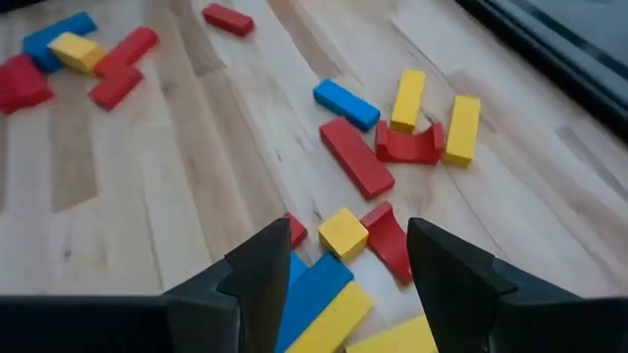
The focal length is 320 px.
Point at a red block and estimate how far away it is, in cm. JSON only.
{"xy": [369, 175], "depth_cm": 29.4}
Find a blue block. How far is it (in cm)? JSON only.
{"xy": [347, 106], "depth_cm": 33.4}
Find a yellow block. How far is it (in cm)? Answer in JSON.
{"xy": [413, 78], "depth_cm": 34.7}
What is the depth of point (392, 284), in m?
0.259
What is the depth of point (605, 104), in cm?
31.6
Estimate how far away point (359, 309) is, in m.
0.238
